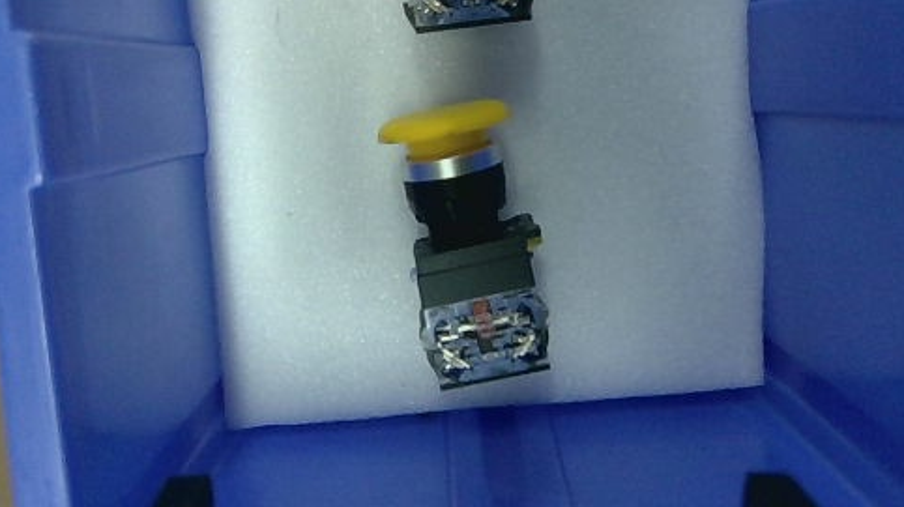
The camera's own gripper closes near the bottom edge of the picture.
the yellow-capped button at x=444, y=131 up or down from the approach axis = up
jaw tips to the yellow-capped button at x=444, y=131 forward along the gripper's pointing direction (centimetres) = 9.1
